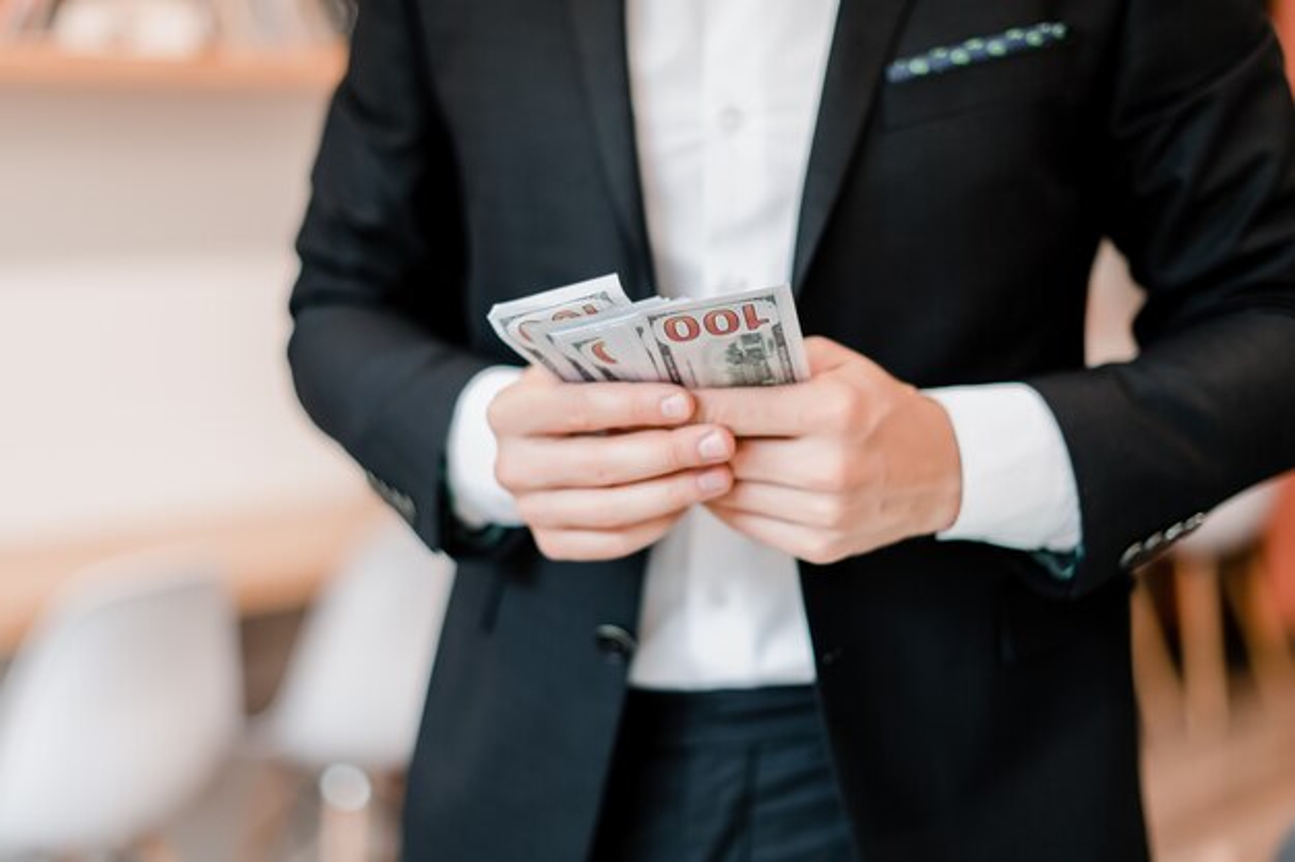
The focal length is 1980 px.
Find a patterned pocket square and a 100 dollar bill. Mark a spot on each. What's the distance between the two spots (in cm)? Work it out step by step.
Patterned pocket square: at (977, 50), depth ~ 95.0 cm
100 dollar bill: at (731, 340), depth ~ 85.3 cm
Offset across the image ~ 18.8 cm
Depth offset = 95.0 - 85.3 = 9.7 cm
Total distance = sqrt(offset across the image**2 + depth offset**2) = sqrt(18.8**2 + 9.7**2) = 21.2 cm
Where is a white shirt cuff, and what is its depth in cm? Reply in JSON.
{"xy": [1012, 470], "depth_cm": 92.4}
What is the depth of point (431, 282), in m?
1.13
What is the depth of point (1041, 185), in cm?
97.0
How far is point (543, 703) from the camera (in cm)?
104.0
